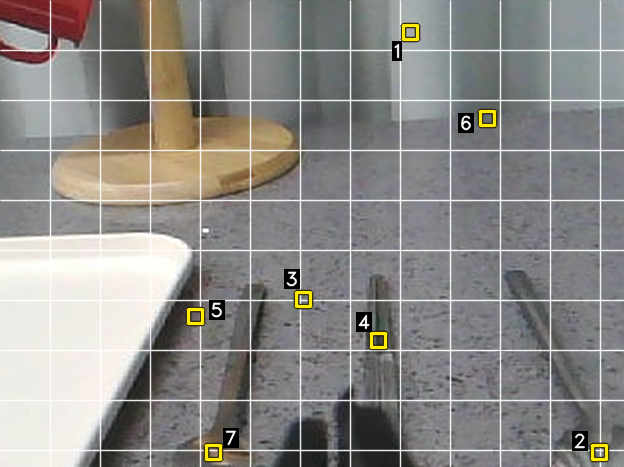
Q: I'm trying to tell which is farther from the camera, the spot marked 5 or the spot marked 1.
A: the spot marked 1
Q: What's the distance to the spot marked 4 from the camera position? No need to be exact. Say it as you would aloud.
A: thirty-seven centimetres
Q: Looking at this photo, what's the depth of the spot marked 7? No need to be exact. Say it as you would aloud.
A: twenty-eight centimetres
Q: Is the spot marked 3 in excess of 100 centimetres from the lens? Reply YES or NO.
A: NO
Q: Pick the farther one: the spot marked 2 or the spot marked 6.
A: the spot marked 6
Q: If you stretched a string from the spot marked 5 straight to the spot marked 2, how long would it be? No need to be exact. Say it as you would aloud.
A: eighteen centimetres
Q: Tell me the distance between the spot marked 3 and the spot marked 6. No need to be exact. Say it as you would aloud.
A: twenty-nine centimetres
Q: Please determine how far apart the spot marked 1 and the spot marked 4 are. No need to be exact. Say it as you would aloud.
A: thirty-four centimetres
